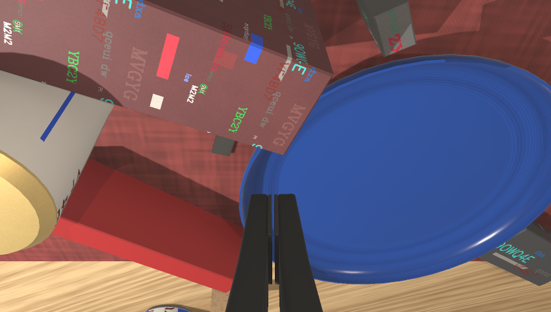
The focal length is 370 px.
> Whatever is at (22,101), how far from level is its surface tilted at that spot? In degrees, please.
90
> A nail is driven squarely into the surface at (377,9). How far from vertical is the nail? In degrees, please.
90
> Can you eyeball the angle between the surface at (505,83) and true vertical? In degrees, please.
67
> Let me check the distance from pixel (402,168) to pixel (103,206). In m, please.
0.222
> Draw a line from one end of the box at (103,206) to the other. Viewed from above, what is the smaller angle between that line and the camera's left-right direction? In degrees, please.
40
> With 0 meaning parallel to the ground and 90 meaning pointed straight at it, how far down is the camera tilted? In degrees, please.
47
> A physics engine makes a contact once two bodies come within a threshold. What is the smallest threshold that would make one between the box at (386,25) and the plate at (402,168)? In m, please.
0.022
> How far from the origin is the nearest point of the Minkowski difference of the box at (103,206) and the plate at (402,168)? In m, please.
0.014
